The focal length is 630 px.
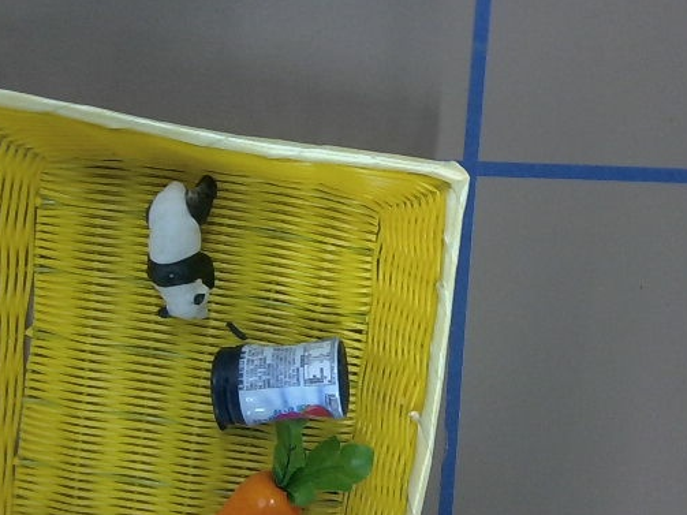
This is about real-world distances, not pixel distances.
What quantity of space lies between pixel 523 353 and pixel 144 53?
0.313 m

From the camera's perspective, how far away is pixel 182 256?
35.6 cm

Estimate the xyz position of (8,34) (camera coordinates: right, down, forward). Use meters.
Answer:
(-0.204, -0.136, 0.376)

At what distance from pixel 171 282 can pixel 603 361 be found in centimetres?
29.1

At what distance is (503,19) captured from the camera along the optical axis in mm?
394

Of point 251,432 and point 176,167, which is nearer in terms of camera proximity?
point 176,167

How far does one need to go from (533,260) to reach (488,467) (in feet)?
0.481

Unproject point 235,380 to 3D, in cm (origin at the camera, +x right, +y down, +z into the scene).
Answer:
(-6.2, 7.1, 36.6)

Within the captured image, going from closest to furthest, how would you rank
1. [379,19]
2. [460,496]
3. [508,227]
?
[379,19] → [508,227] → [460,496]

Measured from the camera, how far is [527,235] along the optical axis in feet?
1.369

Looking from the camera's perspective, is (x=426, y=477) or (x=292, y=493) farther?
(x=292, y=493)

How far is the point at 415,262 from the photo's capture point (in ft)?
1.189

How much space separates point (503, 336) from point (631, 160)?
0.470ft

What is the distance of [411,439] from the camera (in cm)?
36.9

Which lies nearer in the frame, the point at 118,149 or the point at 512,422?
the point at 118,149

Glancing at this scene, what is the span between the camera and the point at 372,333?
402 millimetres

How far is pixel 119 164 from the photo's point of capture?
38.8cm

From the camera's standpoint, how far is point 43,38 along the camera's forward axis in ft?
1.239

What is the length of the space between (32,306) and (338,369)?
0.663 ft

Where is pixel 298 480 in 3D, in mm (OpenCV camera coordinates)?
(-28, 139, 399)

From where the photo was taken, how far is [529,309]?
16.75 inches

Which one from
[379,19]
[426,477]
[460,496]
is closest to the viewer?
[426,477]

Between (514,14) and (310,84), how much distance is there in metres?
0.136
